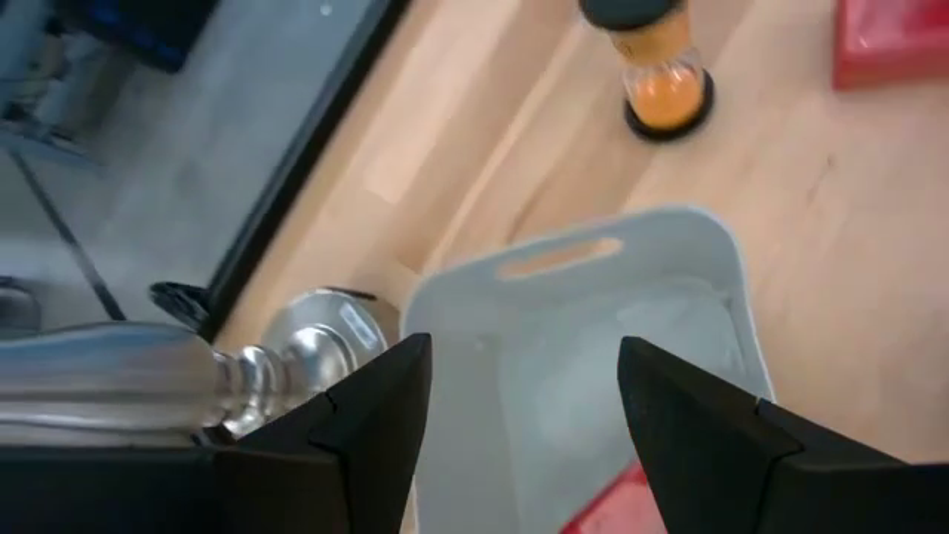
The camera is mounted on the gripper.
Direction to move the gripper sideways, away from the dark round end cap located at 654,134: left.
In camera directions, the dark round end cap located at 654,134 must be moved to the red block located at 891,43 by 76 mm to the right, 20 mm up and 61 mm back.
